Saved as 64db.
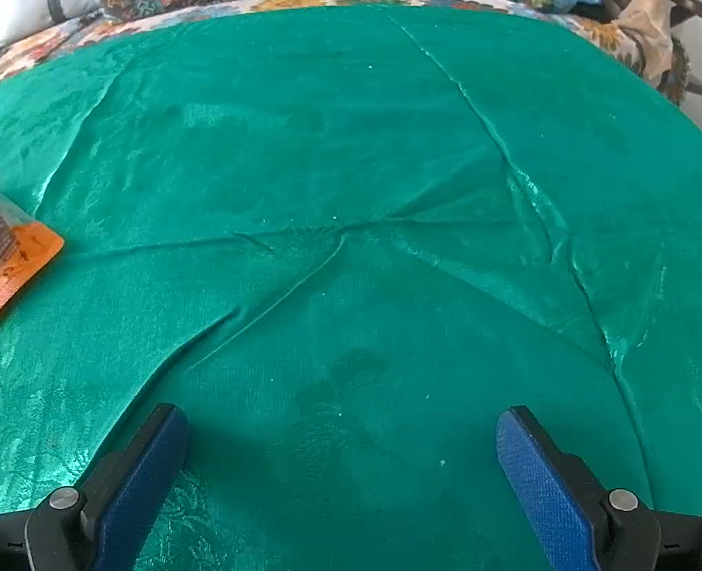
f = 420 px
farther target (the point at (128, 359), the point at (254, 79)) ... the point at (254, 79)
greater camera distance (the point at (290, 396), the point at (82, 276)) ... the point at (82, 276)
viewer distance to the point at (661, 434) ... 10.5 cm
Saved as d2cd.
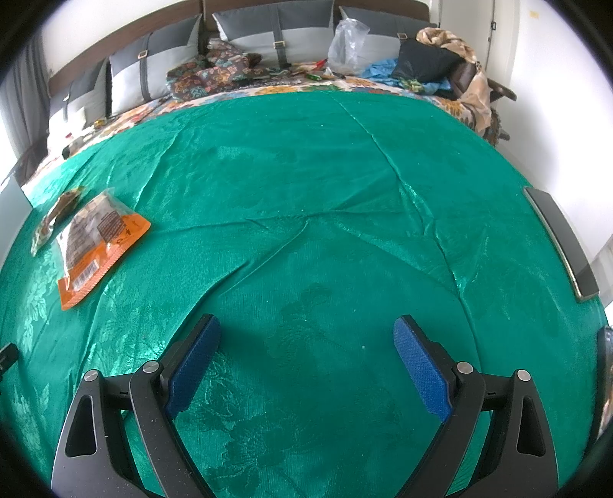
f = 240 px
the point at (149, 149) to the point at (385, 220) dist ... 31.1 cm
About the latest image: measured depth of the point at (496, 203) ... 16.9 cm
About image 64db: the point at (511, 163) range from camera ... 18.9 cm
